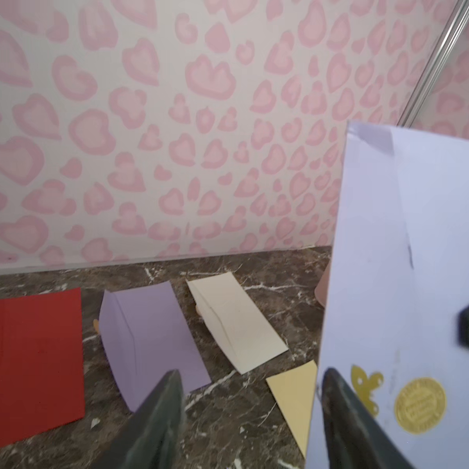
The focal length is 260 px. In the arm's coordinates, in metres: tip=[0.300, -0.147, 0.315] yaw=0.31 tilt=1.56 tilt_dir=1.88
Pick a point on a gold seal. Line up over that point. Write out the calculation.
Gold seal: pixel (419, 405)
Going straight down, the gripper lands: below the picture
Error right in the picture ≈ 0.080 m
Error up in the picture ≈ 0.009 m
Picture right, in the arm's axes = (cos(yaw), sin(yaw)) = (cos(0.31), sin(0.31)) = (0.952, 0.305)
Picture up, in the arm's axes = (-sin(yaw), cos(yaw)) = (-0.305, 0.952)
Move = error right * picture right + error up * picture up = 0.080 * (0.952, 0.305) + 0.009 * (-0.305, 0.952) = (0.073, 0.033) m
Goal = tip + move = (0.300, -0.147) + (0.073, 0.033) = (0.373, -0.114) m
Distance to move = sqrt(0.073^2 + 0.033^2) = 0.080 m
Lined up before moving (within 0.02 m)? 0.080 >= 0.02, so no
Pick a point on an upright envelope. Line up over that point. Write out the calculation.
Upright envelope: pixel (433, 284)
Going straight down, the gripper lands: below the picture
Error right in the picture ≈ 0.072 m
Error up in the picture ≈ 0.032 m
Picture right, in the arm's axes = (cos(yaw), sin(yaw)) = (cos(0.31), sin(0.31)) = (0.952, 0.305)
Picture up, in the arm's axes = (-sin(yaw), cos(yaw)) = (-0.305, 0.952)
Move = error right * picture right + error up * picture up = 0.072 * (0.952, 0.305) + 0.032 * (-0.305, 0.952) = (0.059, 0.052) m
Goal = tip + move = (0.300, -0.147) + (0.059, 0.052) = (0.359, -0.095) m
Distance to move = sqrt(0.059^2 + 0.052^2) = 0.079 m
Lined up before moving (within 0.02 m)? 0.079 >= 0.02, so no
